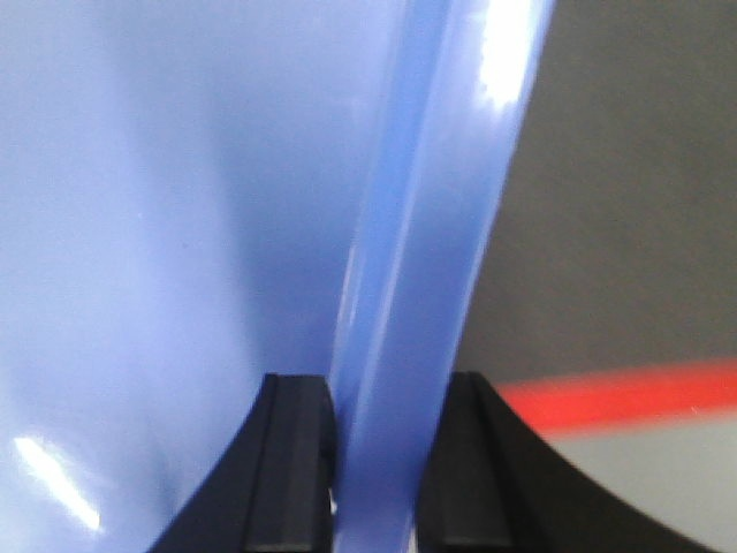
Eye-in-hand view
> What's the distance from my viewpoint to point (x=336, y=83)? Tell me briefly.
The camera is separated from point (x=336, y=83) by 0.150 m.
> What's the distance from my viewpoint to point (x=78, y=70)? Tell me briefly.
The camera is separated from point (x=78, y=70) by 0.145 m.
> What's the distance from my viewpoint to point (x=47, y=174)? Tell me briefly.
The camera is separated from point (x=47, y=174) by 0.149 m.
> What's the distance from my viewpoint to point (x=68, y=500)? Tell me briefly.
The camera is separated from point (x=68, y=500) by 0.170 m.
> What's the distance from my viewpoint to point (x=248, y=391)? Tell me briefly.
The camera is separated from point (x=248, y=391) by 0.166 m.
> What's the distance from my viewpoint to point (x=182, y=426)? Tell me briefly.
The camera is separated from point (x=182, y=426) by 0.171 m.
